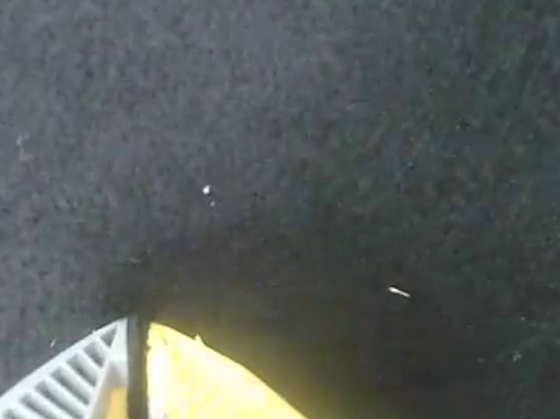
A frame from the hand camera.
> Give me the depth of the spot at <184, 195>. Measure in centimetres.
12.1
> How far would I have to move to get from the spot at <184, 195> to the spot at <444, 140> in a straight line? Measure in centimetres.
4.9
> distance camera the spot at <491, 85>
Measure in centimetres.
12.5
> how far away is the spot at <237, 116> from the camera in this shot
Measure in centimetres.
11.9
